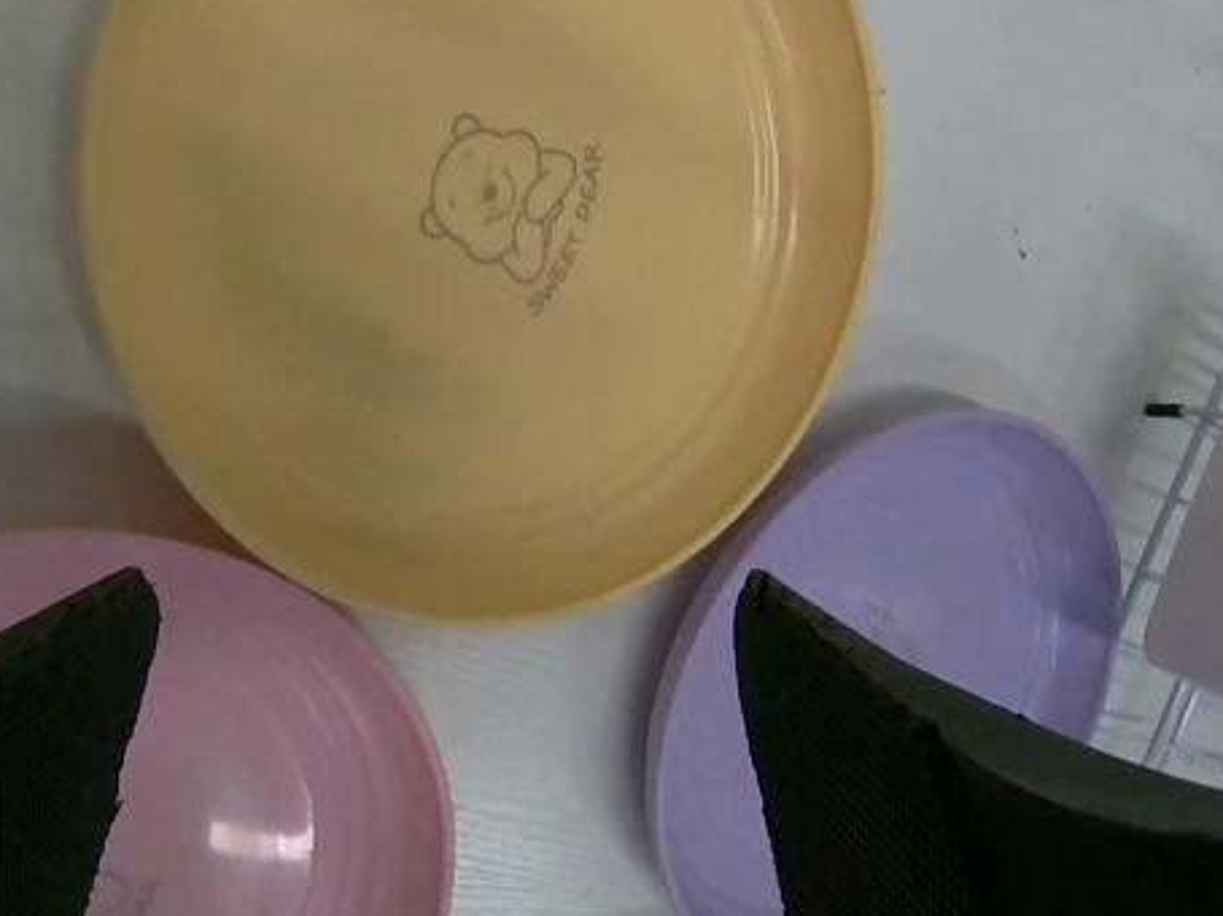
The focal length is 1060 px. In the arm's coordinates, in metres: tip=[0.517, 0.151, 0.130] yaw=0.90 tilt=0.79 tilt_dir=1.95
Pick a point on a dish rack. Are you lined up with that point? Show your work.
Dish rack: pixel (1170, 726)
Going straight down, the gripper lands at: (246, 446)
Error right in the image ≈ 0.398 m
Error up in the image ≈ -0.160 m
Image right, in the arm's axes = (cos(yaw), sin(yaw)) = (cos(0.90), sin(0.90)) = (0.622, 0.783)
Image up, in the arm's axes = (-sin(yaw), cos(yaw)) = (-0.783, 0.622)
Move = error right × image right + error up × image up = 0.398 × (0.622, 0.783) + (-0.160) × (-0.783, 0.622) = (0.373, 0.212) m
Goal = tip + move = (0.517, 0.151) + (0.373, 0.212) = (0.890, 0.363) m
Distance to move = √(0.373² + 0.212²) = 0.429 m
Lined up (within 0.02 m)? 0.429 ≥ 0.02, so no
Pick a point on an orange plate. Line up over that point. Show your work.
Orange plate: pixel (483, 165)
Going straight down, the gripper lands at: (246, 446)
Error right in the image ≈ 0.059 m
Error up in the image ≈ 0.064 m
Image right, in the arm's axes = (cos(yaw), sin(yaw)) = (cos(0.90), sin(0.90)) = (0.622, 0.783)
Image up, in the arm's axes = (-sin(yaw), cos(yaw)) = (-0.783, 0.622)
Move = error right × image right + error up × image up = 0.059 × (0.622, 0.783) + 0.064 × (-0.783, 0.622) = (-0.013, 0.086) m
Goal = tip + move = (0.517, 0.151) + (-0.013, 0.086) = (0.504, 0.237) m
Distance to move = √((-0.013)² + 0.086²) = 0.087 m
Lined up already (within 0.02 m)? 0.087 ≥ 0.02, so no
